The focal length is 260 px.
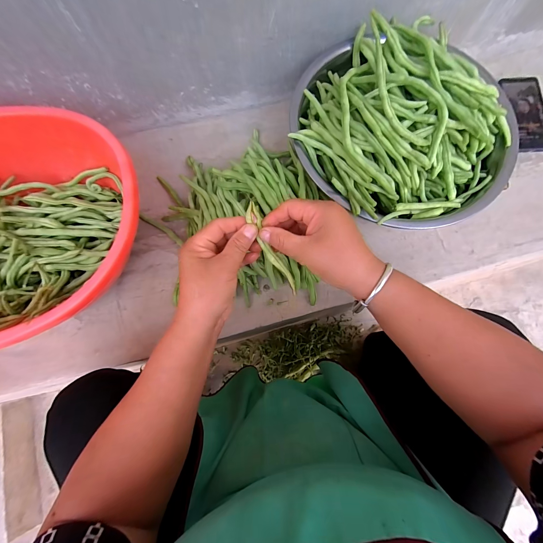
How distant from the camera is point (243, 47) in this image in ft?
1.378

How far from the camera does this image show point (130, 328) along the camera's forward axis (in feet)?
1.493

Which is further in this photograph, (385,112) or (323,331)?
(323,331)

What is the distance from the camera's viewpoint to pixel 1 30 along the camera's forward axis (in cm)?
33.1

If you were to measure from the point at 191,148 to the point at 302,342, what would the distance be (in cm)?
52.9

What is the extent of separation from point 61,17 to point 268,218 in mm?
383

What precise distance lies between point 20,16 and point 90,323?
42.3 cm

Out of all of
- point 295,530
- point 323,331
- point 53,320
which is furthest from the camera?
point 323,331

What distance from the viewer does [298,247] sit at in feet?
0.812

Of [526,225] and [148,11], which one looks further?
[526,225]

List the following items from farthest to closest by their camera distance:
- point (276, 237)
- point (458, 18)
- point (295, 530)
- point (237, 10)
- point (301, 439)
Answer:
point (458, 18), point (237, 10), point (301, 439), point (276, 237), point (295, 530)

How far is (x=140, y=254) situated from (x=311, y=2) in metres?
0.485

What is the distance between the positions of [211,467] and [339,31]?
2.219 ft

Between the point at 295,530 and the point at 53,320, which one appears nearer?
the point at 295,530

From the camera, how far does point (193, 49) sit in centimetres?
40.5

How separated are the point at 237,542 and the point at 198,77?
58.5 centimetres

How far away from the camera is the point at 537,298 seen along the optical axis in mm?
727

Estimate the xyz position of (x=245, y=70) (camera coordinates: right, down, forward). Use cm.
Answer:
(-4.6, -35.1, 45.7)

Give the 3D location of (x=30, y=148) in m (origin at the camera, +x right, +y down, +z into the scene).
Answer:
(-0.380, -0.194, 0.413)

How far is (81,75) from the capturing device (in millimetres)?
404

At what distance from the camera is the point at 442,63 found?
340mm

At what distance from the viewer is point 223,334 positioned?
0.446m

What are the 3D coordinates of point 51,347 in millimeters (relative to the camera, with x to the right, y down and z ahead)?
(-374, 129, 445)
